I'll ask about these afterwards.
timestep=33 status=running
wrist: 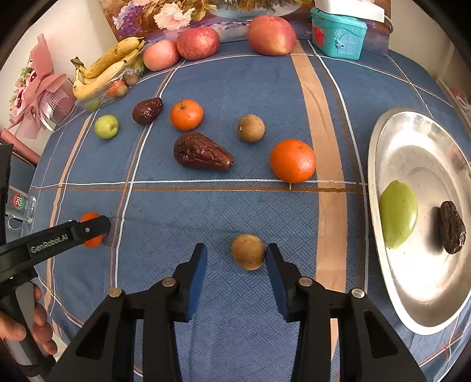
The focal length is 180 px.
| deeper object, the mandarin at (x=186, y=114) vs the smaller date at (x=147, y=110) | The smaller date |
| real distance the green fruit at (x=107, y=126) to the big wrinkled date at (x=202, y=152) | 18.5 centimetres |
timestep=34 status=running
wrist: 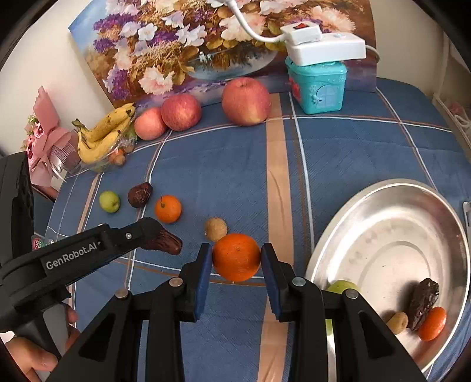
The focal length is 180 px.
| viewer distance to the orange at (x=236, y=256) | 11.9 centimetres |
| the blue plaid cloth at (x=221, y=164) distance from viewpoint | 24.1 centimetres |
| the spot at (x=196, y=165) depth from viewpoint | 25.5 centimetres |
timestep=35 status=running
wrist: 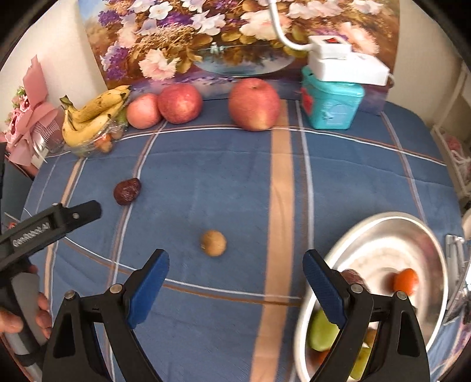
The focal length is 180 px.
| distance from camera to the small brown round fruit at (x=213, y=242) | 17.4 centimetres |
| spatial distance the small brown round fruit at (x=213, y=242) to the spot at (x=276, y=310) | 9.6 centimetres |
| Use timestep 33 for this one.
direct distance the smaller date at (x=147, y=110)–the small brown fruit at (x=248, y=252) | 20.6 centimetres |
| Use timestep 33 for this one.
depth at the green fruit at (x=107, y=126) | 20.1 centimetres |
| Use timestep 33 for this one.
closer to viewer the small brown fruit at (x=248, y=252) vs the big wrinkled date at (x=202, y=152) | The small brown fruit |
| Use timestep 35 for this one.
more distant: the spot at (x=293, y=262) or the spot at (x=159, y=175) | The spot at (x=159, y=175) |
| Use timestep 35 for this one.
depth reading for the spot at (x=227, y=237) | 19.3 centimetres |
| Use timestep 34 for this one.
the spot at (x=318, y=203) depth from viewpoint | 17.8 centimetres |
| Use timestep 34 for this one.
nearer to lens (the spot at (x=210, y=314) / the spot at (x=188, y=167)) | The spot at (x=210, y=314) |
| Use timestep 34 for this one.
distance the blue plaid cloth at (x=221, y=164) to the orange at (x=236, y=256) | 15.1 centimetres |
